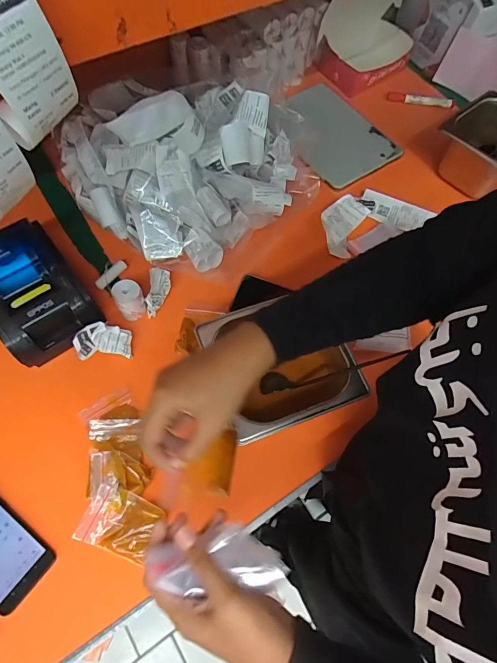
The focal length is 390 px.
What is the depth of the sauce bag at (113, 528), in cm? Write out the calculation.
Edge pixels: (86, 507), (150, 539)
Physical size: about 8.8 cm
Apparent size = sqrt((150 - 86)^2 + (539 - 507)^2) = 72 px
Distance = focal length * physical size / apparent size = 390 * 8.8 / 72 = 47.7 cm
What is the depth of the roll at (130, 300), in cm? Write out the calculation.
Edge pixels: (120, 280), (140, 318)
Physical size: about 6.5 cm
Apparent size = sqrt((140 - 120)^2 + (318 - 280)^2) = 43 px
Distance = focal length * physical size / apparent size = 390 * 6.5 / 43 = 59.0 cm
